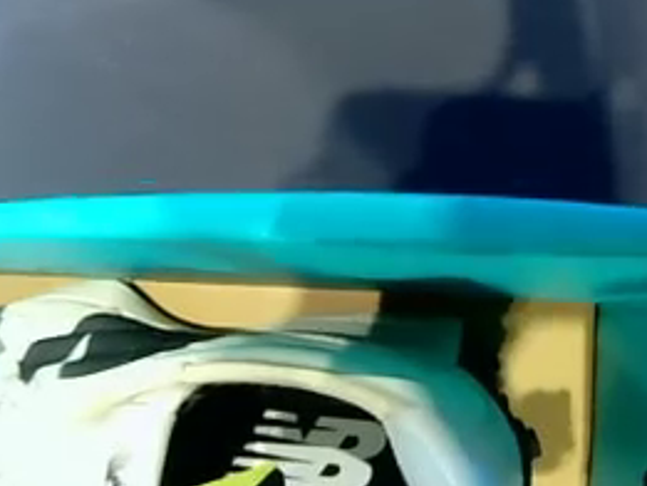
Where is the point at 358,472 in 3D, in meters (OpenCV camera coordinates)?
(0.009, 0.078, 0.168)

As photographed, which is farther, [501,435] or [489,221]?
[501,435]

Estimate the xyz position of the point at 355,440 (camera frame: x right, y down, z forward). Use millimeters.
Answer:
(9, 67, 172)

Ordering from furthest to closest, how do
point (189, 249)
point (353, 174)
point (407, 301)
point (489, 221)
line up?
point (353, 174) → point (407, 301) → point (189, 249) → point (489, 221)

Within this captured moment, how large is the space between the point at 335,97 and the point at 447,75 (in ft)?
0.17

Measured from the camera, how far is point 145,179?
255mm

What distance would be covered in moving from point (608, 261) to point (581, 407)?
0.14 metres

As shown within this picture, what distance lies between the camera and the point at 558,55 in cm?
22.1

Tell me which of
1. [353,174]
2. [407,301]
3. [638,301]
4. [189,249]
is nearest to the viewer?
[189,249]

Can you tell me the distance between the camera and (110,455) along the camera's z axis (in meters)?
0.13

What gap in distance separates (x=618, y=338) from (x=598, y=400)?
0.113ft

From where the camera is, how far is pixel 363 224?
3.43 inches

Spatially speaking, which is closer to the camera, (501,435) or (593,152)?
(501,435)

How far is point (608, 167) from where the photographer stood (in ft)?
0.69

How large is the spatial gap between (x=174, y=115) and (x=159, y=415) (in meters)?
0.17

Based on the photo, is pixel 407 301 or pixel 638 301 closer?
pixel 638 301

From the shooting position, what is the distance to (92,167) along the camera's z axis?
10.36 inches

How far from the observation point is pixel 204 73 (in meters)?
0.26

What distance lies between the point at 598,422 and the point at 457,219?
157 mm

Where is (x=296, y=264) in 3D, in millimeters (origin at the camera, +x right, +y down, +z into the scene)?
(-7, 5, 124)

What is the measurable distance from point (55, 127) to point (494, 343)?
0.863 ft

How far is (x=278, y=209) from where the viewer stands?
0.09 metres

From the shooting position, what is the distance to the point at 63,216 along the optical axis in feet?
0.33
